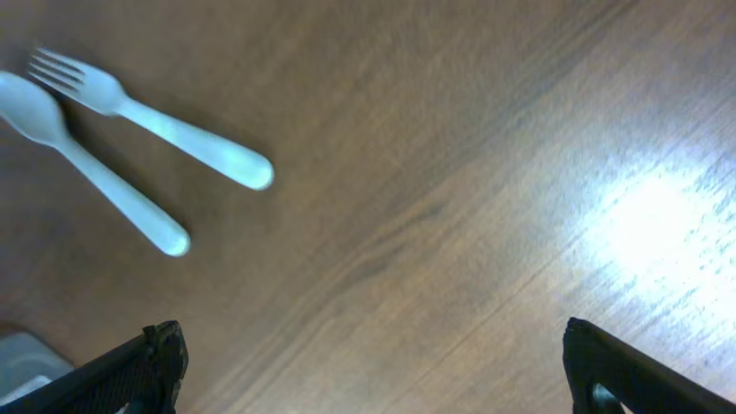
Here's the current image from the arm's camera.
Query: Operator check: the pale plastic spoon at (x=29, y=108) left or right of TCP? Answer in JSON.
Result: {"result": "left"}
Query: Across and up/down, how far is the fork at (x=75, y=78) from where the TCP is pointing? I need it in cm. Answer in JSON. Use signs: + is right and up.
Result: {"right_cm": -18.5, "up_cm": 4.7}
Query: Project the fingertip-to-fork vector onto the approach axis: how long is it? I need it in cm. Answer in JSON.
Result: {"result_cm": 17.4}
Query: Would a 30 centimetres advance of the TCP along its approach vector fall short of the pale plastic spoon at (x=29, y=108)? Answer in JSON.
Result: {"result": false}
Query: In the robot's wrist image, does the tool tip move up or down to aim at the pale plastic spoon at (x=29, y=108)? Answer in JSON.
Result: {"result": "up"}
